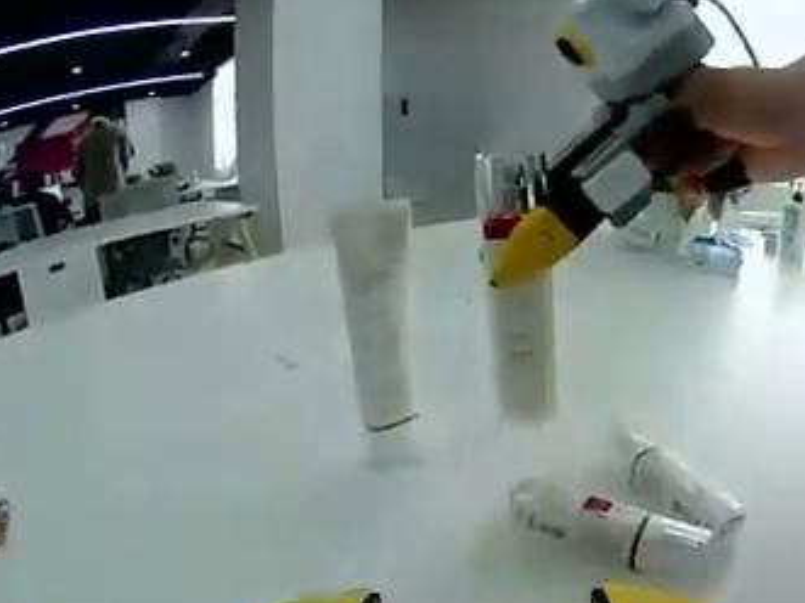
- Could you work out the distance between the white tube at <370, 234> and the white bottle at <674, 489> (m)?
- 0.248 m
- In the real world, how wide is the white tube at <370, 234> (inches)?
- 1.6 in
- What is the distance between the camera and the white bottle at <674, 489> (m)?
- 0.297 m
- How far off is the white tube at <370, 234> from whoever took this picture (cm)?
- 30.9 cm
